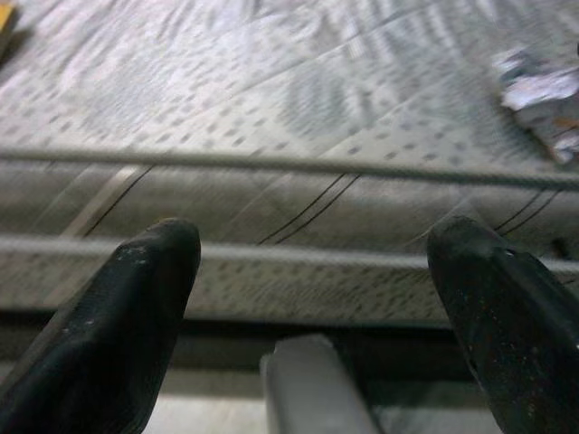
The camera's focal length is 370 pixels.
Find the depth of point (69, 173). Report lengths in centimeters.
Looks like 26.3 cm.

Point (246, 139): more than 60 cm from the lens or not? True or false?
False

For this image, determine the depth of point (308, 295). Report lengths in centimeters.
34.1 cm.

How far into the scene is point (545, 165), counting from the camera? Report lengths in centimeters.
Roughly 26.6 cm.

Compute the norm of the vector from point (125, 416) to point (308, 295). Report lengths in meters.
It comes to 0.283 m.

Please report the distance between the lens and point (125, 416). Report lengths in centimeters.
Roughly 6.3 cm.

